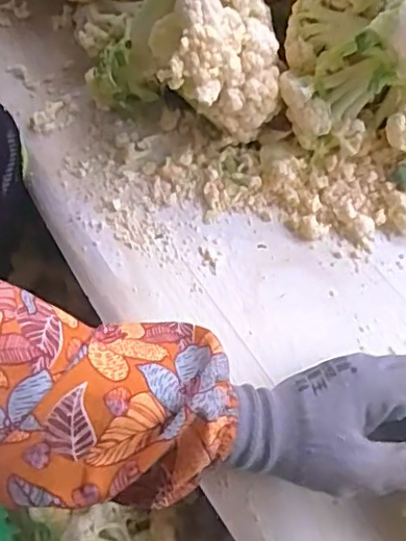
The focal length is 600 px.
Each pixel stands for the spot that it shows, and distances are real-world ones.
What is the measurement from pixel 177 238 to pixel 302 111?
0.146m

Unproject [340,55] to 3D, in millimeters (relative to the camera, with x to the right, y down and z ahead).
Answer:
(109, -173, 472)

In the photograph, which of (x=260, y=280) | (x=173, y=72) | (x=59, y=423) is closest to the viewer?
(x=59, y=423)

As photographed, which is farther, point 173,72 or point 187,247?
point 187,247

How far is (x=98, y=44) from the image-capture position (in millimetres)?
566

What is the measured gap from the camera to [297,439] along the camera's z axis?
373mm

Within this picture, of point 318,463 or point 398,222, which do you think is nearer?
point 318,463

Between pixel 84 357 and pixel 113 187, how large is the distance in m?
0.215

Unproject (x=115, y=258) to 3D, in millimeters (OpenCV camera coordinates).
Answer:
(-74, -11, 496)

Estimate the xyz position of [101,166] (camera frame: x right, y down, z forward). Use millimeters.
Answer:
(-92, -95, 532)

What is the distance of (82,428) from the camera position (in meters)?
0.344

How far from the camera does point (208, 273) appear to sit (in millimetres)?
491

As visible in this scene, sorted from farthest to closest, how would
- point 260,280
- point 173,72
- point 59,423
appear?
1. point 260,280
2. point 173,72
3. point 59,423

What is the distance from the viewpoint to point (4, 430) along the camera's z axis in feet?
1.079

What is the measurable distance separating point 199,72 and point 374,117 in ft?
0.558

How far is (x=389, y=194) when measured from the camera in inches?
20.01

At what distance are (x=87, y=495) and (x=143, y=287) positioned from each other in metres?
0.173

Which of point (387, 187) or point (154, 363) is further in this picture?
point (387, 187)

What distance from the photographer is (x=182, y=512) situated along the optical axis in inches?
18.77

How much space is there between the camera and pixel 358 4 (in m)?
0.466

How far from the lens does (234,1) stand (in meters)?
0.436

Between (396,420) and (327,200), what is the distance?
0.199 metres

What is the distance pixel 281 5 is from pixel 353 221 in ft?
0.802
